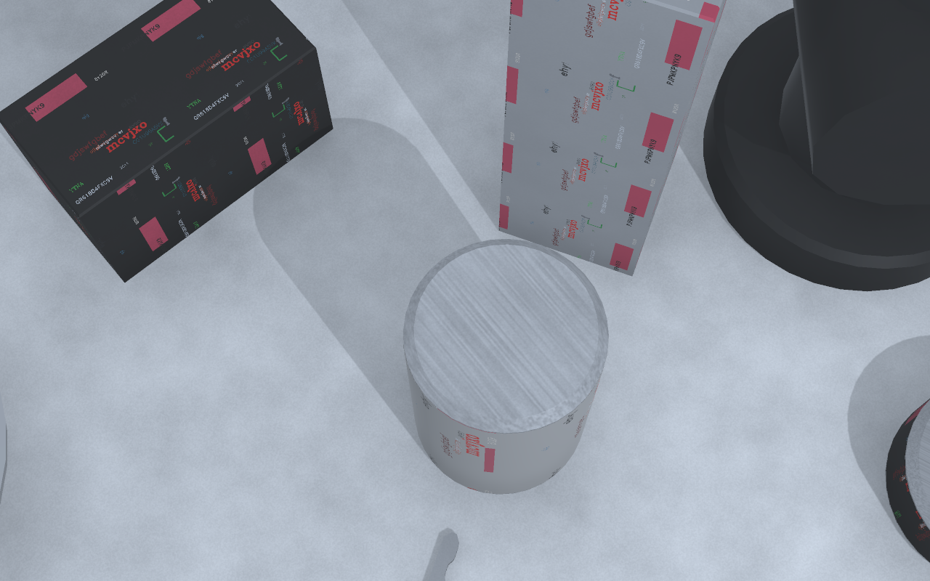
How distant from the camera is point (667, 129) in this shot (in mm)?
446

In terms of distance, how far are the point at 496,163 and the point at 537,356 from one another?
172 mm

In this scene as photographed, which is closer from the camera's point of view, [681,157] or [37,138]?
[37,138]

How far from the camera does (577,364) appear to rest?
0.443 meters

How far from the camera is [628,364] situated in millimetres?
558

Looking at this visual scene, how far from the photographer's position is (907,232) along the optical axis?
543 millimetres

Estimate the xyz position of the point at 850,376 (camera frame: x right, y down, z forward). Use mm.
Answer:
(171, 38, 556)

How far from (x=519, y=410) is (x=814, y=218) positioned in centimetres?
18.6

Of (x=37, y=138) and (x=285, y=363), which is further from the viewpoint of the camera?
(x=285, y=363)

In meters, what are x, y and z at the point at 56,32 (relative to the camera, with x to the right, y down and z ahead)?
(-0.202, -0.128, 0.622)

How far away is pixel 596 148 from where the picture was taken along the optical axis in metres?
0.477

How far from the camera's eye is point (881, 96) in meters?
0.429

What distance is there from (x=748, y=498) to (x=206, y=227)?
0.273m

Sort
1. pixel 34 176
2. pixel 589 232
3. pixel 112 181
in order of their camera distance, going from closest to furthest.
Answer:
1. pixel 112 181
2. pixel 589 232
3. pixel 34 176

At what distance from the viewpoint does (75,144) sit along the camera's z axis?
0.517 meters

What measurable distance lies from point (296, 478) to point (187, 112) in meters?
0.162

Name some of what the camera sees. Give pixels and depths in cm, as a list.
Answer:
- can (503,362): 44.4 cm

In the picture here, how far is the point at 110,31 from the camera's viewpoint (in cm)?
62.2
